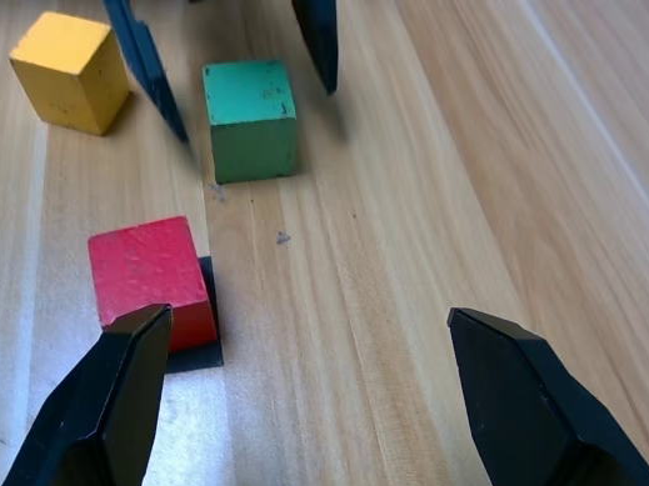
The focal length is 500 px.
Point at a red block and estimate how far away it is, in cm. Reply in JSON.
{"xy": [150, 281], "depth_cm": 18.5}
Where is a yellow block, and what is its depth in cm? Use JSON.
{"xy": [71, 70], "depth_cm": 23.9}
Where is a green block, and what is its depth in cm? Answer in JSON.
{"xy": [248, 115], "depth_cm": 22.8}
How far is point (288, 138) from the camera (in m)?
0.239
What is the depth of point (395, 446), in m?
0.197
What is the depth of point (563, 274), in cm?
23.5
